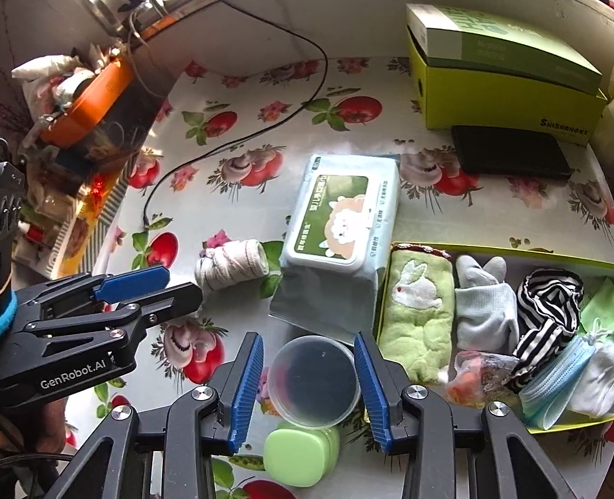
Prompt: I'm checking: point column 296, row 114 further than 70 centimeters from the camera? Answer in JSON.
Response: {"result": false}

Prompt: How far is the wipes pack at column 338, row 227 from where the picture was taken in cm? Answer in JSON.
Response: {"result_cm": 21.9}

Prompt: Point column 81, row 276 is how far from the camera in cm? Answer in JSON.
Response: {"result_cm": 15.9}

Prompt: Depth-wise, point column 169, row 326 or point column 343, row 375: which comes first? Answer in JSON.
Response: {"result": "point column 343, row 375"}

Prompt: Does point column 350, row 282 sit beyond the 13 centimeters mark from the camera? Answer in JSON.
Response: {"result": true}

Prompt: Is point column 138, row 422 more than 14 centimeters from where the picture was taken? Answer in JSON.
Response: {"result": false}

